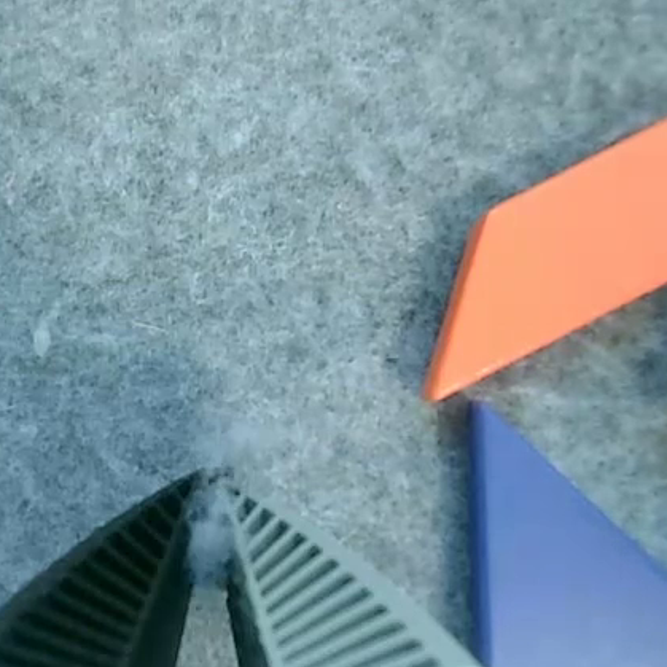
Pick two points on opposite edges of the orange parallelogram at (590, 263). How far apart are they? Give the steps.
Real size ≈ 2.4 cm
Opposite edges: (547, 180), (614, 309)
Apparent size = √((614 − 547)² + (309 − 180)²) = 145 px
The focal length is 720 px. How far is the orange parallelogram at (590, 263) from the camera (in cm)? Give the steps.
Depth = focal length × real size / apparent size = 720 × 2.4 / 145 = 11.9 cm
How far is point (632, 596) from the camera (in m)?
0.12
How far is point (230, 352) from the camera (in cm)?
13.4
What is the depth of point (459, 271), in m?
0.12
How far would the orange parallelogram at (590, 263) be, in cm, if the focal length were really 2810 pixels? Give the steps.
Depth = focal length × real size / apparent size = 2810 × 2.4 / 145 = 46.5 cm
